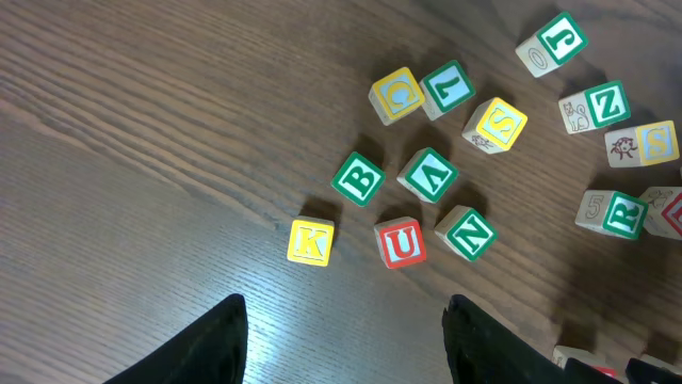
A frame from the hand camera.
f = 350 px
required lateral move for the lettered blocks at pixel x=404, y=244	Right
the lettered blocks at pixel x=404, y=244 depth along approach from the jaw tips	13.9 centimetres
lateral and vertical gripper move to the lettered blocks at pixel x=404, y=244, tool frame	Right 4.4 centimetres / down 7.3 centimetres
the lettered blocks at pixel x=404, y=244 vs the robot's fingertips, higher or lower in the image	Higher
